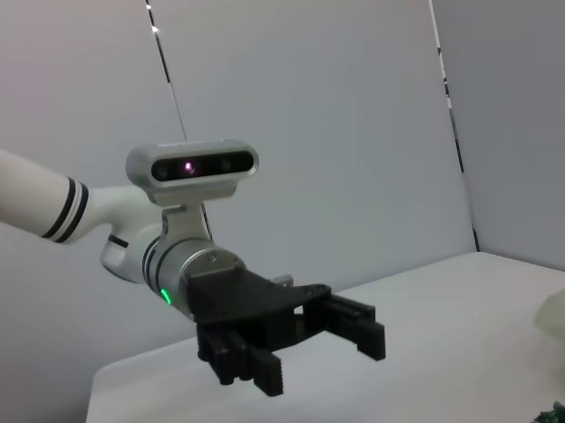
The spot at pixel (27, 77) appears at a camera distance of 81.8 centimetres.
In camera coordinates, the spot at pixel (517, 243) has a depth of 85.8 centimetres.
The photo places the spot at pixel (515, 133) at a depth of 79.6 centimetres.
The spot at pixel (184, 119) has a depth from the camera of 86.4 centimetres.
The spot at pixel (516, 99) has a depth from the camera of 77.7 centimetres.
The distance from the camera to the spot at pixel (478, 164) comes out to 90.0 centimetres.
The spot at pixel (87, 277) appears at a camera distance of 85.9 centimetres.
